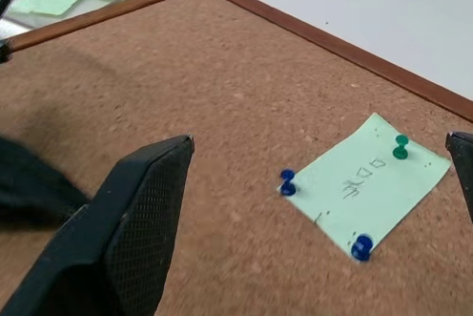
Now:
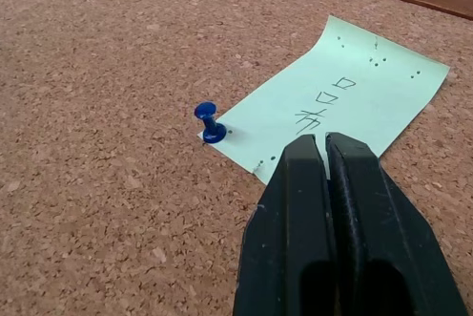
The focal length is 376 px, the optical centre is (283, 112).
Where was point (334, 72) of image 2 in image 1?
[370, 153]
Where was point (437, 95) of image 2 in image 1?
[441, 182]
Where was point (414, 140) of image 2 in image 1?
[422, 213]
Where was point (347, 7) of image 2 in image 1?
[382, 99]
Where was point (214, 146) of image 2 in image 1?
[288, 198]
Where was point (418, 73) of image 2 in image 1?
[429, 164]
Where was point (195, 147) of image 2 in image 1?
[274, 197]
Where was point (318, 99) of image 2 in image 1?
[359, 173]
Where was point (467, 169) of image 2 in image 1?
[455, 238]
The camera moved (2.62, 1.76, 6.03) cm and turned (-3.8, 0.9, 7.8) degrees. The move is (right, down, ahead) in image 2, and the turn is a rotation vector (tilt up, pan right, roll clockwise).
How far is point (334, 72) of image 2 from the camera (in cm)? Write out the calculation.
Same point in image 1: (370, 153)
Lens distortion: small
Without the rotation = (370, 153) rotated by (3.8, -0.9, -7.8) degrees = (367, 116)
Disparity in y = 116 - 72 = 44 px
Pixels from centre = 116 - 112 = 4 px
Depth = (focal length * move down - pixels from centre * move ahead) / disparity = (376 * 1.76 - 4 * 6.03) / 44 = (661.76 - 24.12) / 44 = 637.64 / 44 = 14.5 cm
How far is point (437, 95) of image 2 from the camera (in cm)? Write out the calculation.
Same point in image 1: (441, 182)
Lens distortion: small
Without the rotation = (441, 182) rotated by (3.8, -0.9, -7.8) degrees = (439, 135)
Disparity in y = 135 - 95 = 40 px
Pixels from centre = 135 - 112 = 23 px
Depth = (focal length * move down - pixels from centre * move ahead) / disparity = (376 * 1.76 - 23 * 6.03) / 40 = (661.76 - 138.69) / 40 = 523.07 / 40 = 13.1 cm
